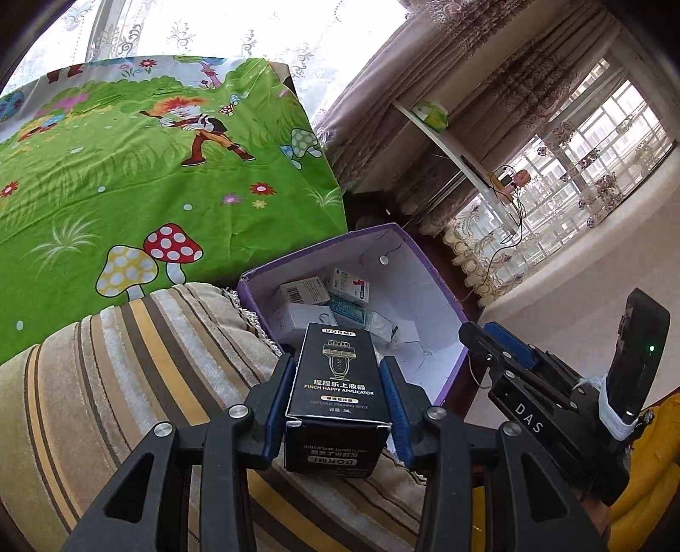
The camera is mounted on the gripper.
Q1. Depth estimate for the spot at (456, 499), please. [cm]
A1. 4.1 centimeters

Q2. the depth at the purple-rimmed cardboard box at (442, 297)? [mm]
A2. 428 millimeters

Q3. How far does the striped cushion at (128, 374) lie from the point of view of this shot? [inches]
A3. 3.8 inches

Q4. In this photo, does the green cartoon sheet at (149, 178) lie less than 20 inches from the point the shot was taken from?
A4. yes

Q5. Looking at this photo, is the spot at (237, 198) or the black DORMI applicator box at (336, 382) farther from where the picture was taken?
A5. the spot at (237, 198)

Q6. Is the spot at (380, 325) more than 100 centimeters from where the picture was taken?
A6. no

